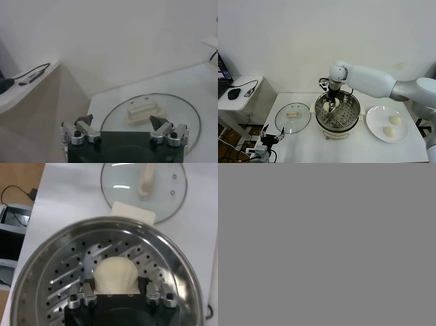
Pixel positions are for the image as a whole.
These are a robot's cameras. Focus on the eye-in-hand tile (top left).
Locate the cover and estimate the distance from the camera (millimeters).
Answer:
[173, 111], 415 millimeters

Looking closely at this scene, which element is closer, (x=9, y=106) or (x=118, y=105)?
(x=9, y=106)

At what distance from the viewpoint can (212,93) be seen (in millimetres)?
422

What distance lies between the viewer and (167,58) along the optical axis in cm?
59.8

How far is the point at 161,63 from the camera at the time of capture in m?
0.607

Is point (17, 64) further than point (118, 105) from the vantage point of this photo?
Yes

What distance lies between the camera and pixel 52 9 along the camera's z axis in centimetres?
54.0

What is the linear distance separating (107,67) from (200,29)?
392 mm

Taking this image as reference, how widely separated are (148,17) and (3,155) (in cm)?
104.5

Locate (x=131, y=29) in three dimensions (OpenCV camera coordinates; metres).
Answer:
(0.089, -0.200, 0.557)

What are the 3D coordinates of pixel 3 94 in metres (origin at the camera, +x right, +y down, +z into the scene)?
(-0.287, 0.034, 0.408)

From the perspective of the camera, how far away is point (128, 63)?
0.614 m

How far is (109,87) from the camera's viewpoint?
2.180 feet

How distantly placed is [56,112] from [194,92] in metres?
0.609

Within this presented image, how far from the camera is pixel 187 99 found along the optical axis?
0.437m

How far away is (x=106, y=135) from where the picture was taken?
0.539 ft

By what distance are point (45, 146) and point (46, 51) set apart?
1.723ft

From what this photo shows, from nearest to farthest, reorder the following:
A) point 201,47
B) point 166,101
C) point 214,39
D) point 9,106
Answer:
1. point 214,39
2. point 9,106
3. point 166,101
4. point 201,47
